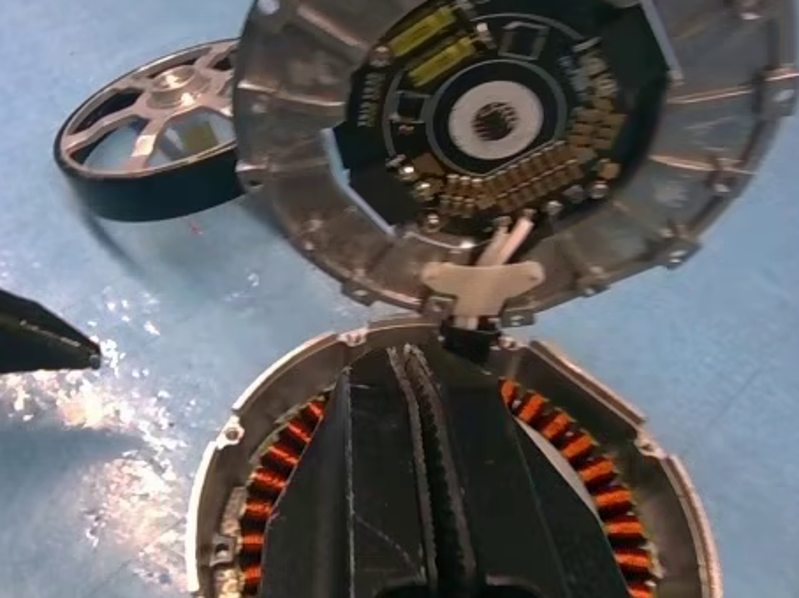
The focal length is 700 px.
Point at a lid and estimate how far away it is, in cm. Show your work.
Location: (523, 87)
Opposite edges: (234, 95), (798, 95)
Span in pixels = 798 - 234 = 564 px
Real span: about 9.3 cm
Depth = focal length * real span / span in pixels = 700 * 9.3 / 564 = 11.5 cm
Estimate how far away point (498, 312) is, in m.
0.155
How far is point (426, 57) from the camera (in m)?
0.119
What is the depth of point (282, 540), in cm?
6.4
